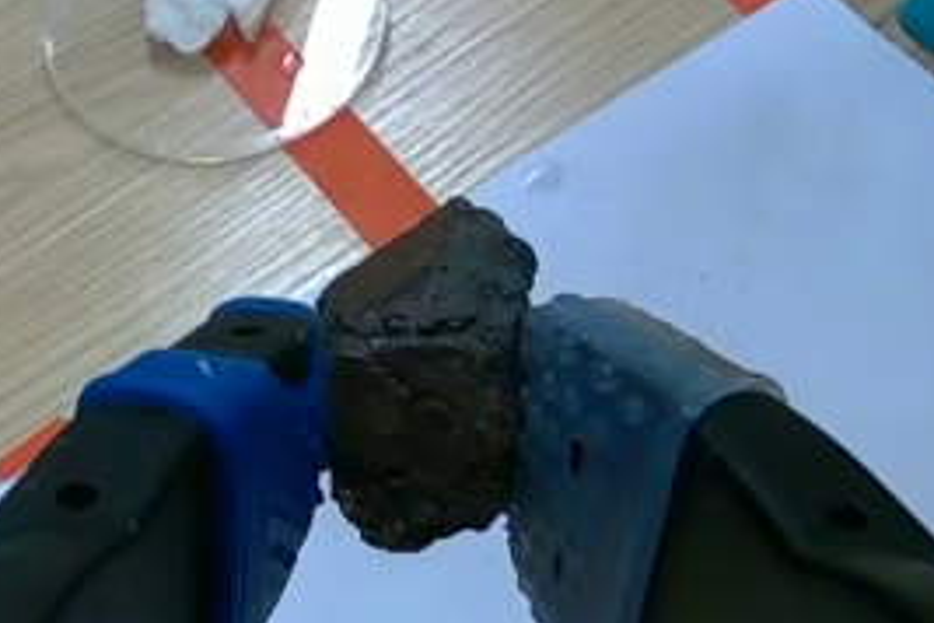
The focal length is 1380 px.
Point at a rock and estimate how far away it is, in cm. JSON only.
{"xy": [428, 320], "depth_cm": 14.1}
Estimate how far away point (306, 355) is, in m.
0.136
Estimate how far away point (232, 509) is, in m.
0.122
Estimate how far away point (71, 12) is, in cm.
36.7
